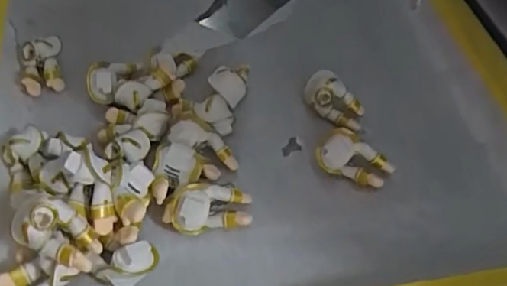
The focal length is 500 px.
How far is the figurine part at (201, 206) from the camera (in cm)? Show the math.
Edges: (162, 218), (251, 218)
True size ≈ 3.5 cm
Size in the image = 251 - 162 = 89 px
Depth = focal length · true size / size in the image = 500 · 3.5 / 89 = 19.7 cm
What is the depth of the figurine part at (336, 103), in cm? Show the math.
Edges: (309, 78), (361, 130)
True size ≈ 3.5 cm
Size in the image = √((361 - 309)² + (130 - 78)²) = 74 px
Depth = focal length · true size / size in the image = 500 · 3.5 / 74 = 23.6 cm
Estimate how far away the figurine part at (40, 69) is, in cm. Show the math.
Edges: (37, 38), (37, 96)
True size ≈ 2.8 cm
Size in the image = 96 - 38 = 58 px
Depth = focal length · true size / size in the image = 500 · 2.8 / 58 = 24.1 cm
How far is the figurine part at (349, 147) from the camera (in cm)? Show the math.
Edges: (324, 140), (382, 185)
True size ≈ 3.2 cm
Size in the image = √((382 - 324)² + (185 - 140)²) = 73 px
Depth = focal length · true size / size in the image = 500 · 3.2 / 73 = 21.9 cm
